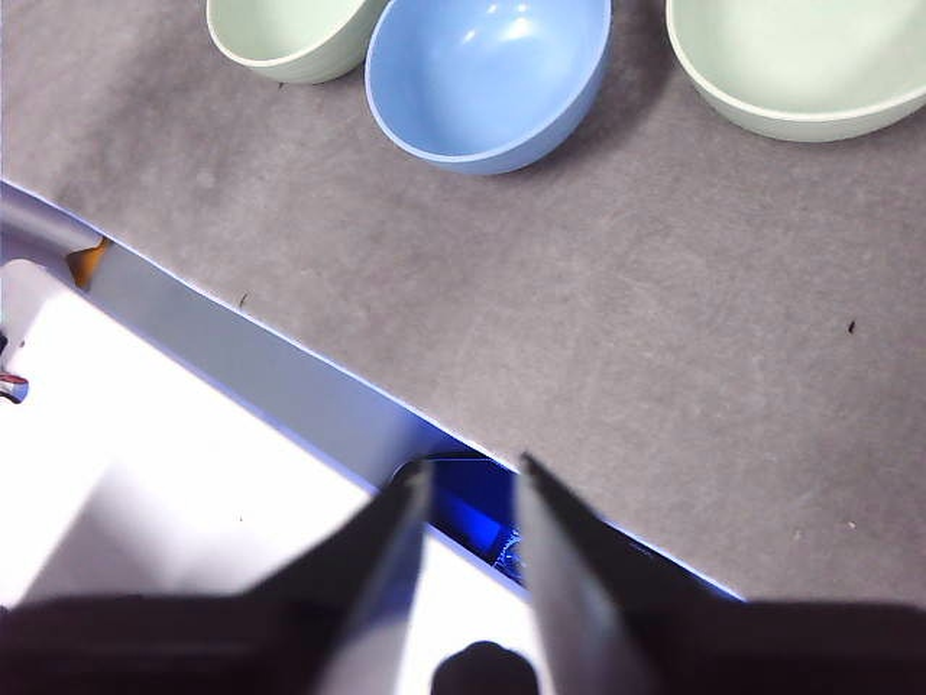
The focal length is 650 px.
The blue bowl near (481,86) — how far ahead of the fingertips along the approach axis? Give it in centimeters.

30.6cm.

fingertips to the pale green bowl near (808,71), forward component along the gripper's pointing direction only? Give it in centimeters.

23.4cm.

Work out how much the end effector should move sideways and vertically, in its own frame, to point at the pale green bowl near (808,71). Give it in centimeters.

Right by 16.5cm, then up by 8.1cm.

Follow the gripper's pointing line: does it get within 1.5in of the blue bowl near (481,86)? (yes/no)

No.

